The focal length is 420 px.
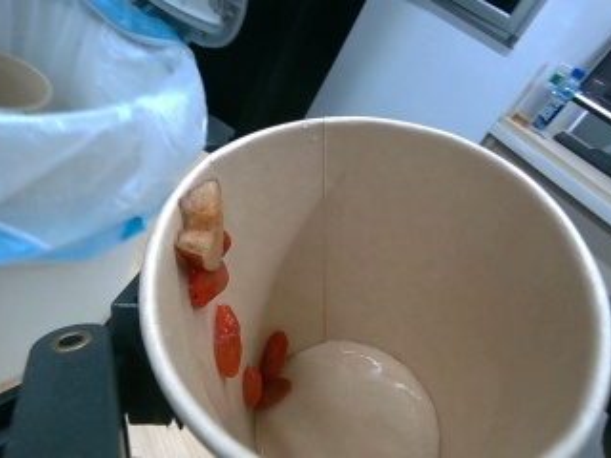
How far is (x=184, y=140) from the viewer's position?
0.247 m

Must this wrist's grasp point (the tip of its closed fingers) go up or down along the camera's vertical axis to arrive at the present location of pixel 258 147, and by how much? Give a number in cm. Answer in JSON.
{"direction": "up", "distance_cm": 2.7}

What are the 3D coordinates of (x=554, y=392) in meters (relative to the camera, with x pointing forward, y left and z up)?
(0.070, -0.043, -0.028)

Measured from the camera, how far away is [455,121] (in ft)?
4.657

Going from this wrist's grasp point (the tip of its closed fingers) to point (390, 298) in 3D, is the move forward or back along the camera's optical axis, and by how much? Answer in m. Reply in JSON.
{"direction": "forward", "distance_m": 0.032}

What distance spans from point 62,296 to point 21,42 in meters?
0.203

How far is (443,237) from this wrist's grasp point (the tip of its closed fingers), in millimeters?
29

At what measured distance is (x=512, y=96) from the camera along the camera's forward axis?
50.71 inches

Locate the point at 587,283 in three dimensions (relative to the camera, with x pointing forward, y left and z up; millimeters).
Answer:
(71, -48, -9)

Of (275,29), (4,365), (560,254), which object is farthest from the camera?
(275,29)

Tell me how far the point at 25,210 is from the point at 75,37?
19.5 cm

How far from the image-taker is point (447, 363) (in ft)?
0.418

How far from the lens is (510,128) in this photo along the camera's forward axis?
1.305 meters

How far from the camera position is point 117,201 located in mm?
234

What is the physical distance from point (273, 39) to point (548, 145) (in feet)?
3.264

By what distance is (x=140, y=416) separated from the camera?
0.075 metres

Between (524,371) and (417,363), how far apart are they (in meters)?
0.066

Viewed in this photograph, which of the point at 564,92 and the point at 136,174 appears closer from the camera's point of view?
the point at 136,174

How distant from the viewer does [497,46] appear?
1.292 m

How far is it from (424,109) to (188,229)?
1533 millimetres

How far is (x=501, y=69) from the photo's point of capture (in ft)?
4.250

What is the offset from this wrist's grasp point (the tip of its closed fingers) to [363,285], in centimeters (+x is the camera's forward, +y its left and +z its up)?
(3.4, -1.2, -1.1)

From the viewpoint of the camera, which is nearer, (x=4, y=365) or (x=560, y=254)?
(x=560, y=254)

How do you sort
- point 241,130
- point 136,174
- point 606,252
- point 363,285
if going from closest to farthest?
point 363,285, point 136,174, point 606,252, point 241,130

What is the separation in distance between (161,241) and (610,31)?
5.681 ft

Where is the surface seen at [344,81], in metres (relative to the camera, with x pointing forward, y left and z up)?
(1.696, -0.160, 0.606)
